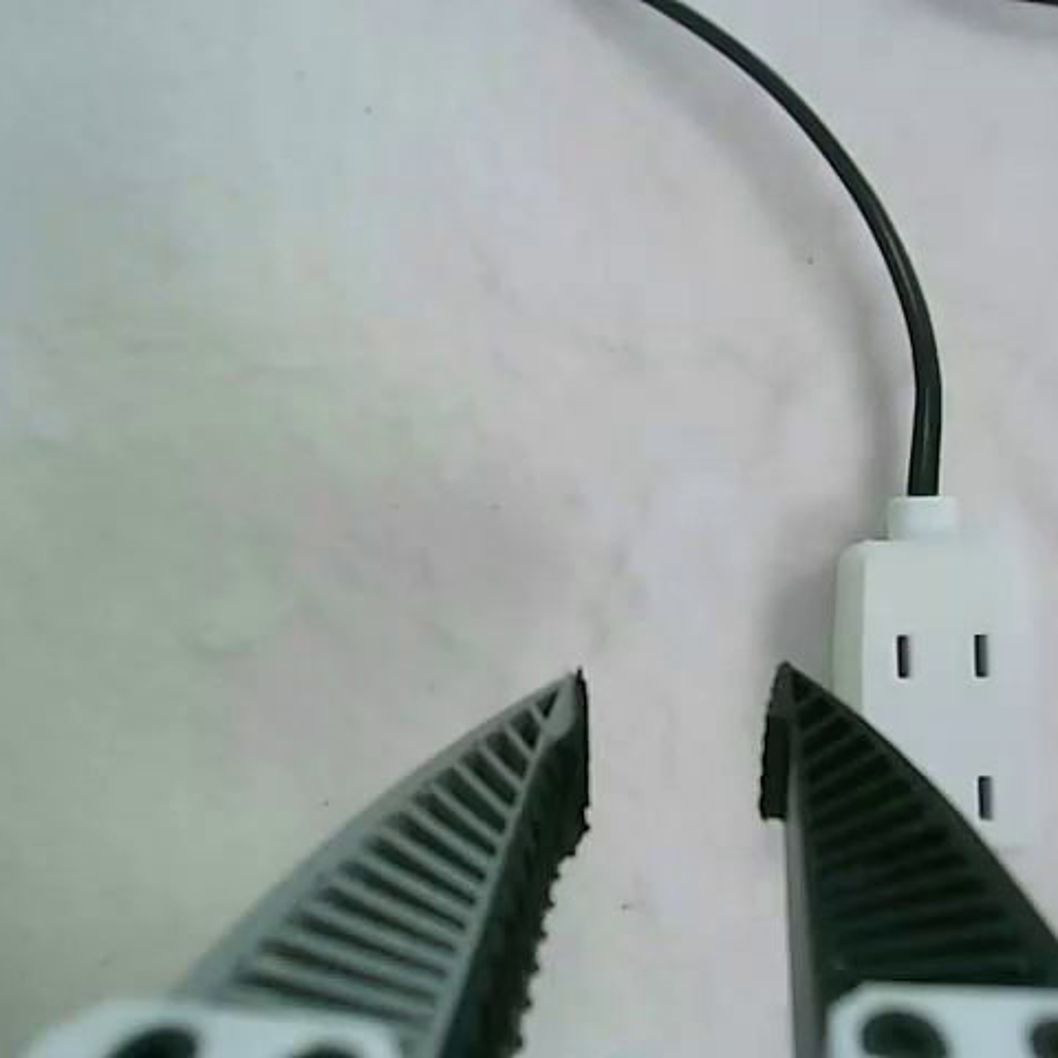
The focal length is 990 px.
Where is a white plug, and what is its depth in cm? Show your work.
Pixel: (933, 629)
Edges: (833, 678), (1027, 670)
Size in the image = √((1027 − 833)² + (678 − 670)²) = 194 px
Real size ≈ 3.0 cm
Distance = focal length × real size ÷ size in the image = 990 × 3.0 ÷ 194 = 15.3 cm
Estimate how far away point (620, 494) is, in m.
0.178
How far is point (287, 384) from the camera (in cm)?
18.4
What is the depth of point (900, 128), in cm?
17.6
